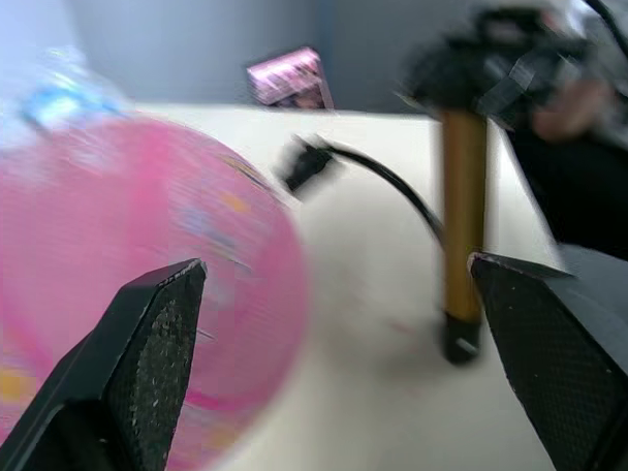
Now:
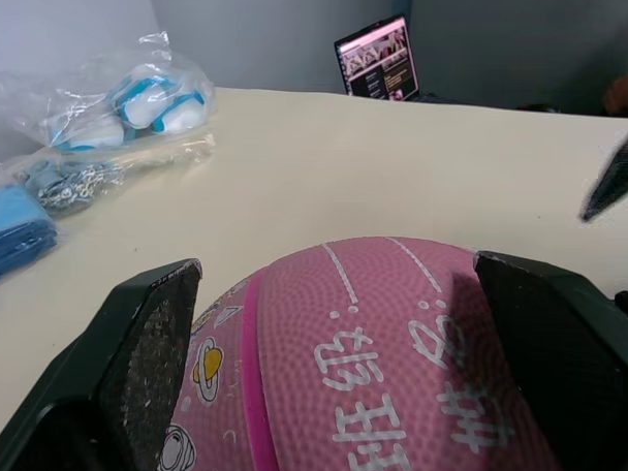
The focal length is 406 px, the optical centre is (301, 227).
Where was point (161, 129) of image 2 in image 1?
hidden
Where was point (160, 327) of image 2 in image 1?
on the gripper
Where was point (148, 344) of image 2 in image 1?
on the gripper
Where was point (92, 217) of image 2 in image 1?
hidden
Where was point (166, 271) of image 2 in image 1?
on the gripper
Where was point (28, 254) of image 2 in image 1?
out of view
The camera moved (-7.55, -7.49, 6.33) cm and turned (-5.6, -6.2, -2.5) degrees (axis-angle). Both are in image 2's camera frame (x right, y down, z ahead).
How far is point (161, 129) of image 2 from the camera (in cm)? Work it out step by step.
Match in image 1: hidden, so can't triangulate
Depth: about 52.6 cm
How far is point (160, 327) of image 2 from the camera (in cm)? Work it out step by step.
Match in image 1: it moves with the camera, so can't triangulate
Depth: about 7.6 cm
